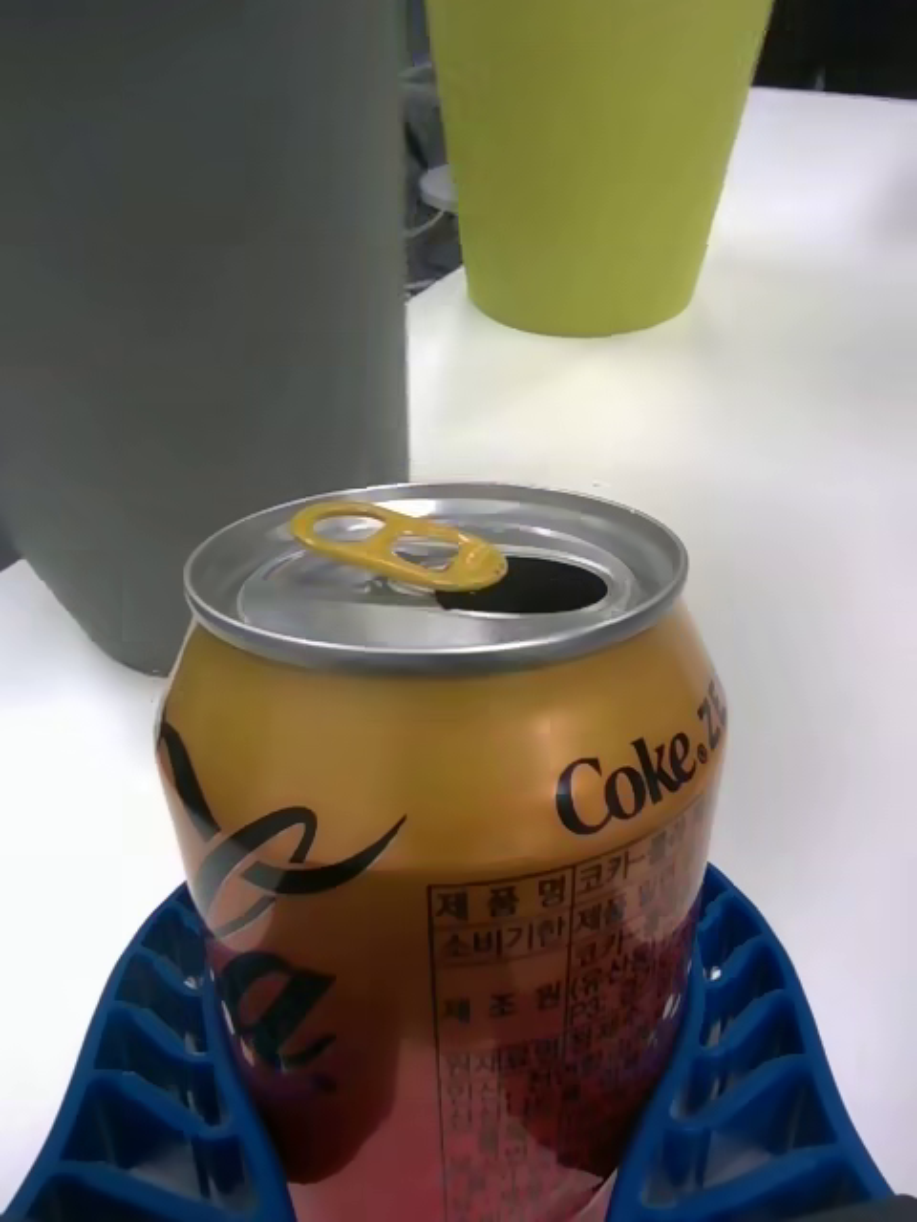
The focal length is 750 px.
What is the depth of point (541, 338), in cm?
48.8
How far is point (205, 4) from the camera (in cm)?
15.2
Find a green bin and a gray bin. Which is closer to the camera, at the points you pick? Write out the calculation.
Green bin: at (583, 165), depth ≈ 40.3 cm
Gray bin: at (201, 308), depth ≈ 19.4 cm
Depths: 19.4 < 40.3
Answer: gray bin
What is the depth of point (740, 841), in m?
0.252
